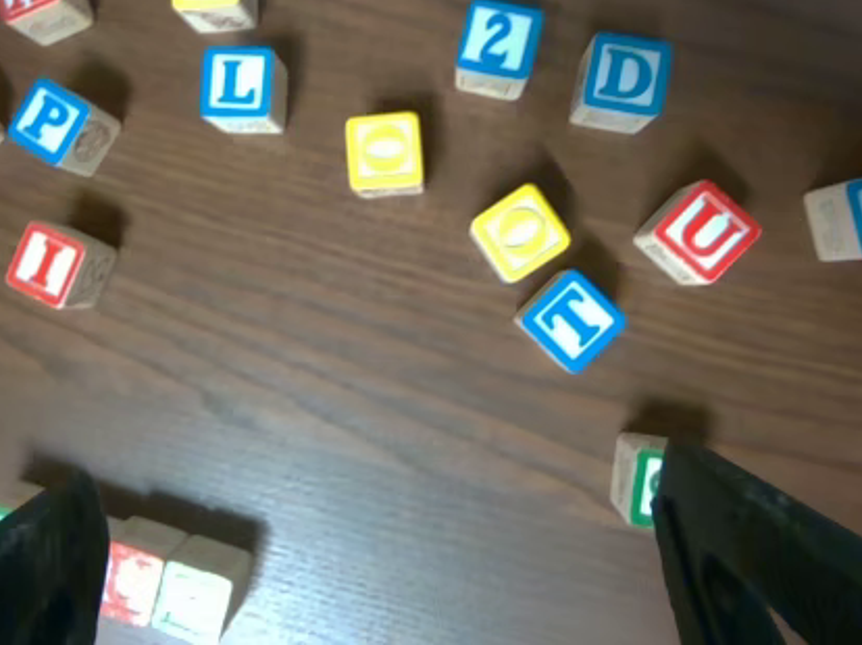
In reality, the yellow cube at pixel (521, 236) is 1.3 inches wide.
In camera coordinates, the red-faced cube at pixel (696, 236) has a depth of 10.2 inches.
